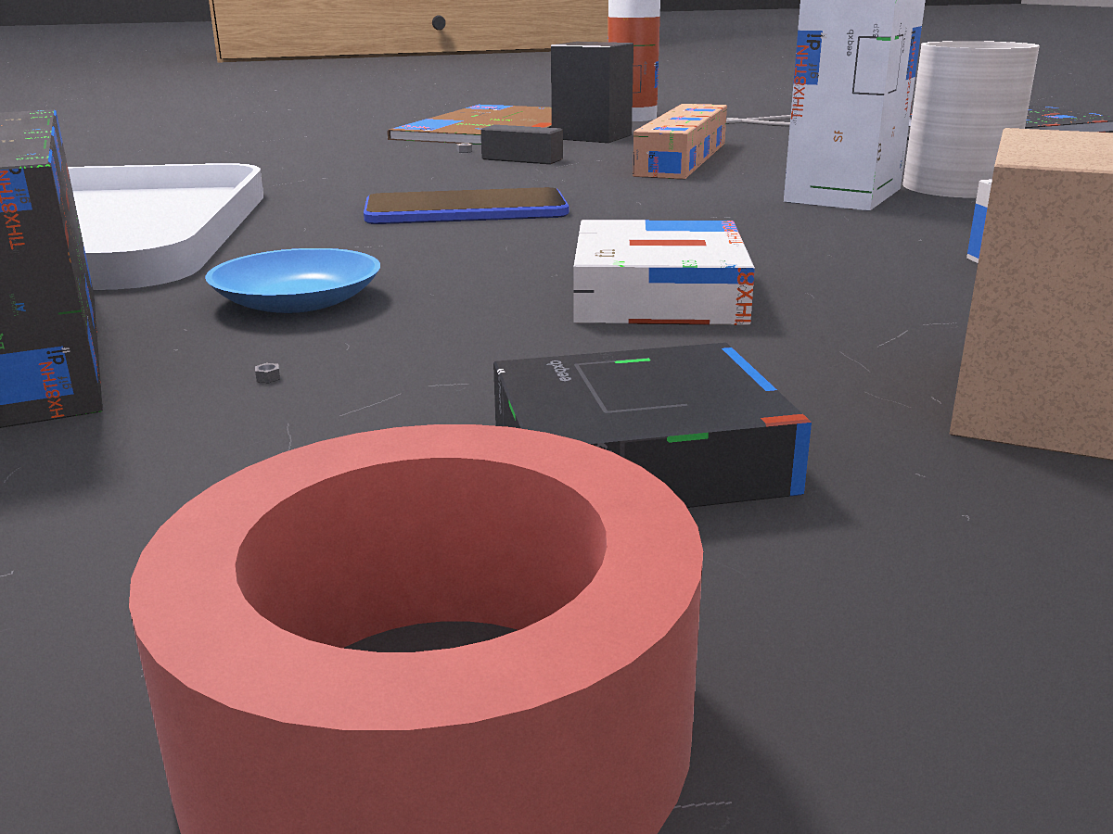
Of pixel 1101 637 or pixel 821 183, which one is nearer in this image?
pixel 1101 637

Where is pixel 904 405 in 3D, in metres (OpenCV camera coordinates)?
(0.136, -0.005, 0.389)

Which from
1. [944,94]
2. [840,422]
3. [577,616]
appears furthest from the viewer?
[944,94]

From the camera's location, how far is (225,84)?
152.9 cm

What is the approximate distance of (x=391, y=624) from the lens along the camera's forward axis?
0.848 ft

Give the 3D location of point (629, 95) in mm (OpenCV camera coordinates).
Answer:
(73, -323, 1003)

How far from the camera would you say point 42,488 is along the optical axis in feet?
1.088

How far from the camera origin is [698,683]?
0.239 metres

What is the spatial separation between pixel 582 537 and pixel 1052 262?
0.660ft

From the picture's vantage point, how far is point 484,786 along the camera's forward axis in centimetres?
16.3

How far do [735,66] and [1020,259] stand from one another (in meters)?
1.529

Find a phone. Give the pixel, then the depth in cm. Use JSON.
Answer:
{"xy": [465, 206], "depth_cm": 68.7}

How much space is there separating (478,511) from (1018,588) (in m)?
0.150

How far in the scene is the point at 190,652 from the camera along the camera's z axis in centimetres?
17.4

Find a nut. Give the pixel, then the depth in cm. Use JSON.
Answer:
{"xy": [267, 372], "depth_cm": 41.3}

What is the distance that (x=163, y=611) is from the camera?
0.607 feet

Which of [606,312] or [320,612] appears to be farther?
[606,312]

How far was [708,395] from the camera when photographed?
1.084 ft

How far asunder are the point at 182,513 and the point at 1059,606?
0.223 meters
